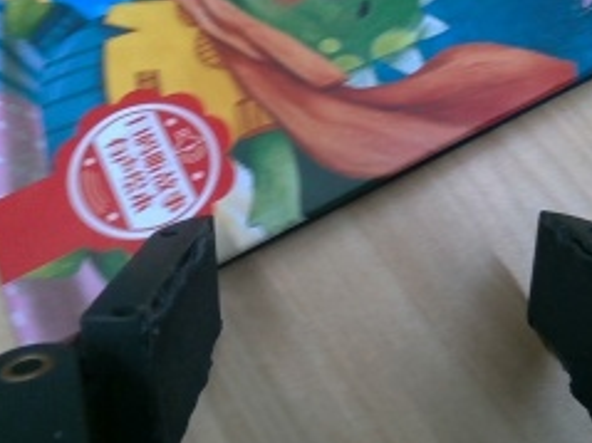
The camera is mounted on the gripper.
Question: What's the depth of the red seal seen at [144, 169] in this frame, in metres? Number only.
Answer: 0.113

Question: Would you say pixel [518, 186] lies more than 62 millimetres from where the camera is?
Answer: yes

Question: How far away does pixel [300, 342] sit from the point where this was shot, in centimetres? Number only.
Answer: 10.6

